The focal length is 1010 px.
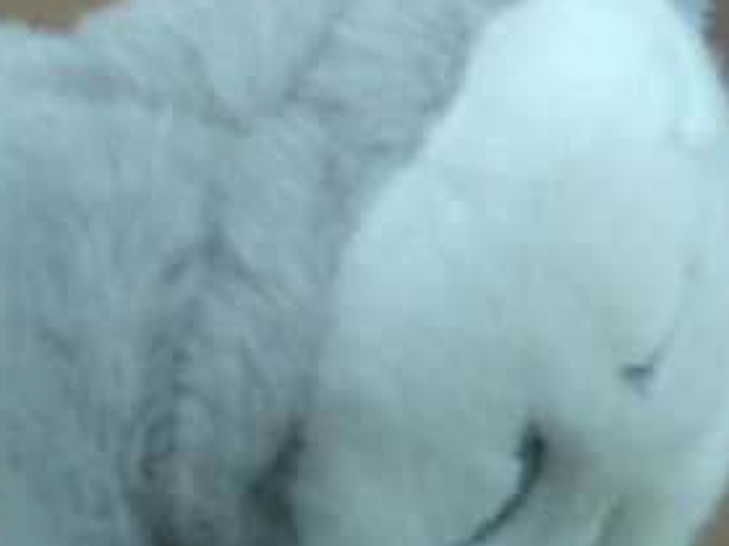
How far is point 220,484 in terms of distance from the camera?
3.33 inches

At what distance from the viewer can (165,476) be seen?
0.278ft

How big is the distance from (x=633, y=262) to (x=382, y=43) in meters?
0.032

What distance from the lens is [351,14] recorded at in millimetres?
101

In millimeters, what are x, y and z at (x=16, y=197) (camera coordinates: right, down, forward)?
(-31, -7, 90)

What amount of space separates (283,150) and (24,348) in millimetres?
28

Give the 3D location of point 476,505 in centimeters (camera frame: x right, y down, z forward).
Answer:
(1.0, 2.0, 8.7)

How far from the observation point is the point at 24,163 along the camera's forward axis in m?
0.090

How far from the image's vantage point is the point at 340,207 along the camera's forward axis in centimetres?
8.7

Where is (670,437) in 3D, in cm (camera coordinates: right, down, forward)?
(2.8, 1.5, 9.1)

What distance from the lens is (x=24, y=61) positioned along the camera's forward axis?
0.099 metres

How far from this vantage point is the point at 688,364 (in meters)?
0.092

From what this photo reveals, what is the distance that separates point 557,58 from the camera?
0.095 metres

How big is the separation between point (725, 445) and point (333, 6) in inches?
2.27

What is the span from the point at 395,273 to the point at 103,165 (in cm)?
2.8

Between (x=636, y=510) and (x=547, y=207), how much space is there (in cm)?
2.9

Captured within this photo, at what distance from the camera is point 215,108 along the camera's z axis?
9.4 cm
